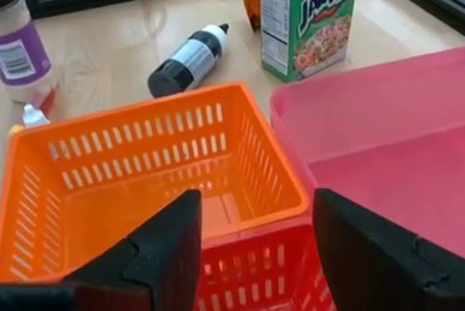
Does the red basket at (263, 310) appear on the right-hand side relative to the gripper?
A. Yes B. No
A. Yes

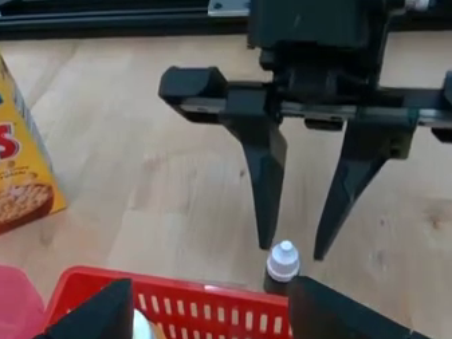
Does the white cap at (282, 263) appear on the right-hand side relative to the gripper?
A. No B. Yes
B. Yes

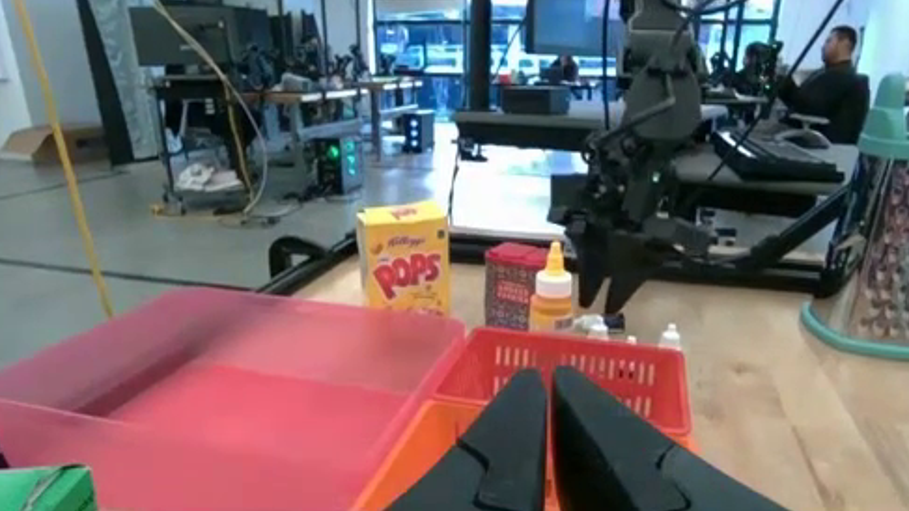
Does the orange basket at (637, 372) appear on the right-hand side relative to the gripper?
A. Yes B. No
A. Yes

